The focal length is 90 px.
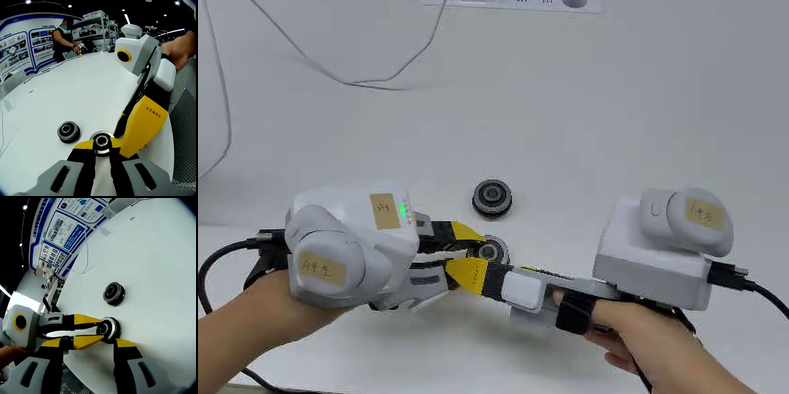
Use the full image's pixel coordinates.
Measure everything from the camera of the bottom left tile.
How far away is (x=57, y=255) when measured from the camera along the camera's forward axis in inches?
102.80

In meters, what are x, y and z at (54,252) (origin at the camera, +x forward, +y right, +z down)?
(2.474, -1.479, -1.574)

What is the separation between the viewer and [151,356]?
0.233 ft

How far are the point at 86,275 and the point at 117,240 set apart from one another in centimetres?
19.8

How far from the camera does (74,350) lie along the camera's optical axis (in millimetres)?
189

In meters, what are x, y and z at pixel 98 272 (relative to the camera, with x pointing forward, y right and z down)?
(0.283, 0.003, -0.077)

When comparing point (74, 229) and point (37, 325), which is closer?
point (37, 325)

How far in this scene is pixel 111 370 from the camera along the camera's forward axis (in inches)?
3.79

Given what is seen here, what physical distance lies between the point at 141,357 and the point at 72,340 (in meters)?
0.095

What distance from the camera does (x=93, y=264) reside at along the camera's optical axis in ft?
1.176

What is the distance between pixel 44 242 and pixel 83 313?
10.196 feet

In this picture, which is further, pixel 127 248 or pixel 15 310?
pixel 127 248

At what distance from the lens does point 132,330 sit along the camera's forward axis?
0.113 metres

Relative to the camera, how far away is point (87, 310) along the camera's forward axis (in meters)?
0.234

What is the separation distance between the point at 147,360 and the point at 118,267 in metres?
0.203

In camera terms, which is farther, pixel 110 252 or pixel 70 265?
pixel 70 265

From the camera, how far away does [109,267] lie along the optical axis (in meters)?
0.241
